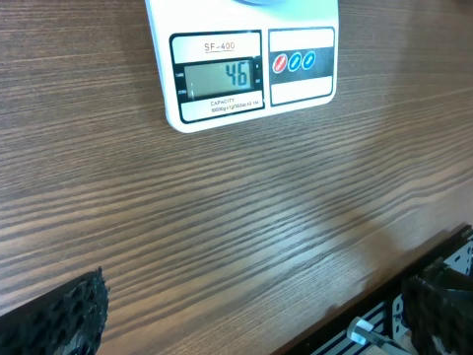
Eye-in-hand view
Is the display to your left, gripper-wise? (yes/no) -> yes
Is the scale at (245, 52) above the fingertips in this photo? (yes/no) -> yes
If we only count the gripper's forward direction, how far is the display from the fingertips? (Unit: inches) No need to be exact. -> 6
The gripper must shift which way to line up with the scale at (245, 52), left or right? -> left
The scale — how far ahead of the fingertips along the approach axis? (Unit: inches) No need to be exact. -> 6
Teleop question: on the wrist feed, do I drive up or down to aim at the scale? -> up
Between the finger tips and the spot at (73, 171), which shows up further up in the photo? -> the spot at (73, 171)
